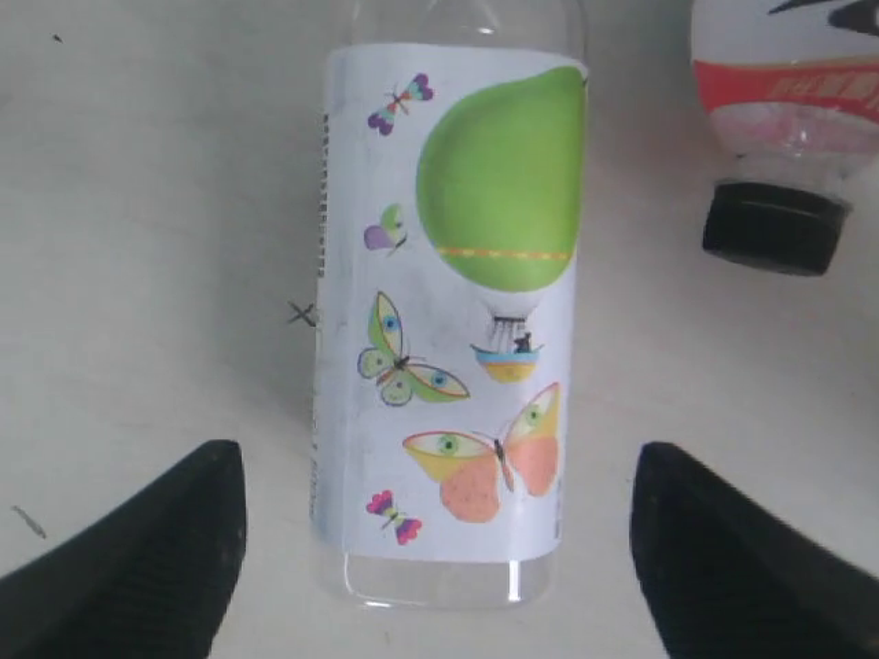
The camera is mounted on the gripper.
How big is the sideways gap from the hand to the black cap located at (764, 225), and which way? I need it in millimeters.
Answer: right 76 millimeters
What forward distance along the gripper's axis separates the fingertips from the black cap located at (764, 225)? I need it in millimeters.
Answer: 56 millimeters
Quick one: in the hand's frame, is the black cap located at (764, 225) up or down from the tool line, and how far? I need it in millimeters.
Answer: up 34 millimeters
